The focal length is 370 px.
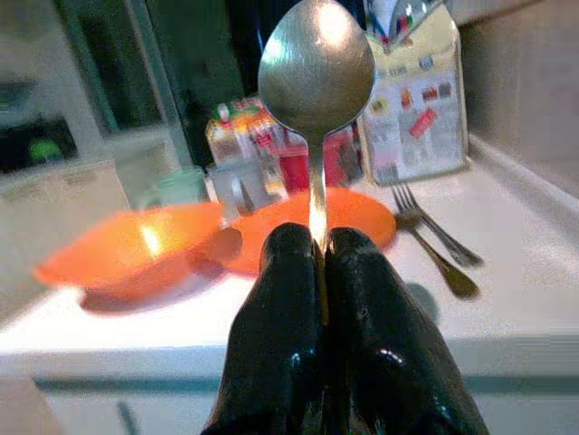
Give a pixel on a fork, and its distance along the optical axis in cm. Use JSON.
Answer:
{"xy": [460, 253], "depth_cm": 32.0}

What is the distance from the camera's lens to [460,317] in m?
0.247

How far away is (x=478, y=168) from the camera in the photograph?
0.516 metres

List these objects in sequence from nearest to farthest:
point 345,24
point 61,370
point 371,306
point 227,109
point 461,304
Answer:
point 371,306 → point 345,24 → point 461,304 → point 61,370 → point 227,109

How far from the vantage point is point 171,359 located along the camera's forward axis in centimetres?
28.8

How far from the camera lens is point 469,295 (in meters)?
0.264

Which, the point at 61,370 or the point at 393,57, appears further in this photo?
the point at 393,57

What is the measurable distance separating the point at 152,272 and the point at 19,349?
0.413ft

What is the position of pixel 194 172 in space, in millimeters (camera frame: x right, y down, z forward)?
(-153, -65, 584)

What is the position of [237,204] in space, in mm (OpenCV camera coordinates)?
(-74, -12, 509)

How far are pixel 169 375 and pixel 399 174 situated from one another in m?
0.399

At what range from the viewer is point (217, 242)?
42.1 centimetres

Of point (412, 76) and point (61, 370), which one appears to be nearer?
point (61, 370)

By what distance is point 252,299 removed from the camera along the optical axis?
0.219 feet

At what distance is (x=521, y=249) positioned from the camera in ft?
0.998

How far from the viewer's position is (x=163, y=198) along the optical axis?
52.5 centimetres

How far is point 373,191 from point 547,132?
237mm

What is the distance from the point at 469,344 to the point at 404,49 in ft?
1.369

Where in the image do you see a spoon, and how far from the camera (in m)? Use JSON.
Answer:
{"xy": [316, 67], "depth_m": 0.123}
